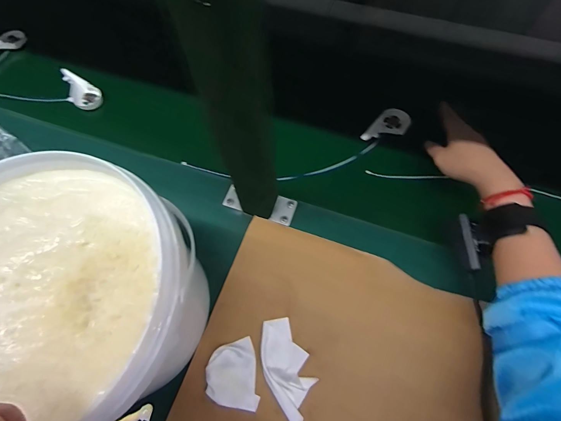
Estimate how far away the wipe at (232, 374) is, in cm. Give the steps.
Edges: (248, 336), (248, 411)
Physical size ≈ 8.5 cm
Size in the image = 411 - 336 = 75 px
Focal length ≈ 310 px
Depth = focal length * physical size / size in the image = 310 * 8.5 / 75 = 35.1 cm
